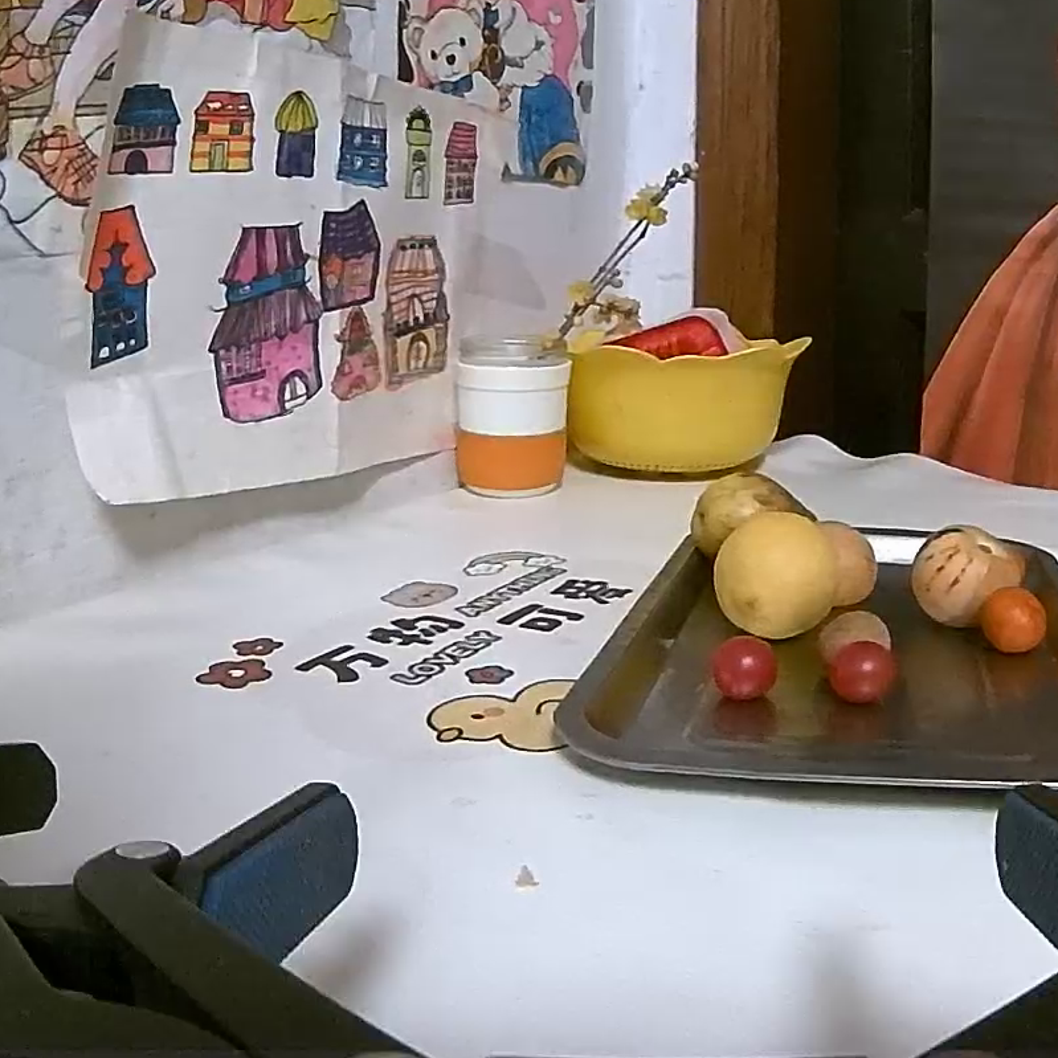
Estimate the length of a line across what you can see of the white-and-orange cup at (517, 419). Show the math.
Physical span ≈ 7.7 cm
Edge pixels: (457, 419), (566, 419)
Span in pixels = 566 - 457 = 109 px
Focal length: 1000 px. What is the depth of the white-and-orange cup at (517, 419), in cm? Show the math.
Depth = focal length * physical span / span in pixels = 1000 * 7.7 / 109 = 70.6 cm
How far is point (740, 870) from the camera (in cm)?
26.2
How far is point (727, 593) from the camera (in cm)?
43.1
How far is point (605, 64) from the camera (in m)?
0.82
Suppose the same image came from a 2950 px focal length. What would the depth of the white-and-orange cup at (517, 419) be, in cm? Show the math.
Depth = focal length * physical span / span in pixels = 2950 * 7.7 / 109 = 208.4 cm
